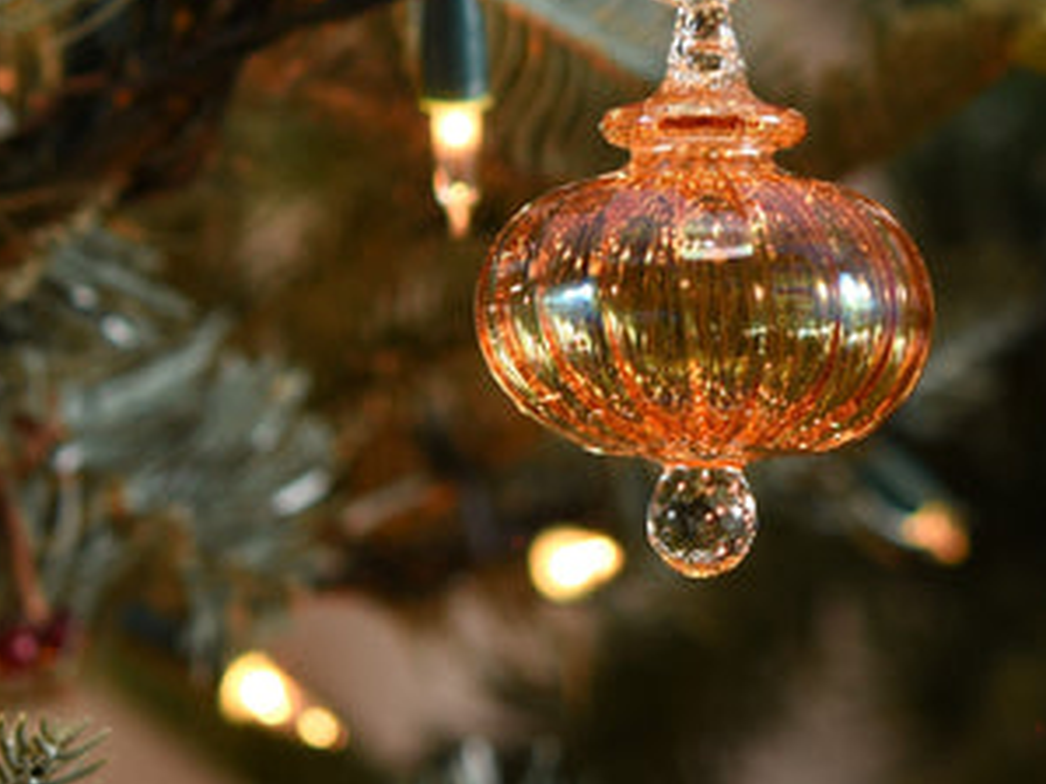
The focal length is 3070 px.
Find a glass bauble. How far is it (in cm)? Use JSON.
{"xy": [701, 299], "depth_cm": 37.7}
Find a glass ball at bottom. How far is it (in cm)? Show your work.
Pixel: (701, 519)
Endpoints: (683, 572), (718, 467)
Size in pixels = sqrt((718 - 683)**2 + (572 - 467)**2) = 111 px
True size ~ 1.4 cm
Depth = focal length * true size / size in pixels = 3070 * 1.4 / 111 = 38.7 cm
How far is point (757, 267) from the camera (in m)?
0.377
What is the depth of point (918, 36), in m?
0.499
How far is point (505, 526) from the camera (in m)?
0.556
